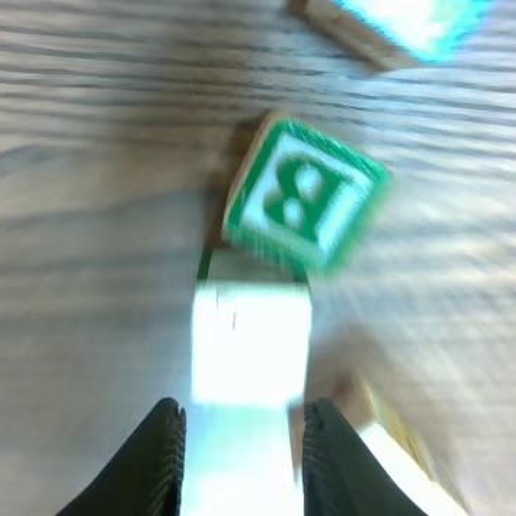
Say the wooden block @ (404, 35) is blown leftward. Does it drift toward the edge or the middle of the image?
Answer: The middle.
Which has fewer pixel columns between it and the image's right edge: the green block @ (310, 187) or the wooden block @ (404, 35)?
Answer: The wooden block.
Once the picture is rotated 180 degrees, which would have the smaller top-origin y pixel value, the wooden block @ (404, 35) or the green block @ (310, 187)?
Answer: The green block.
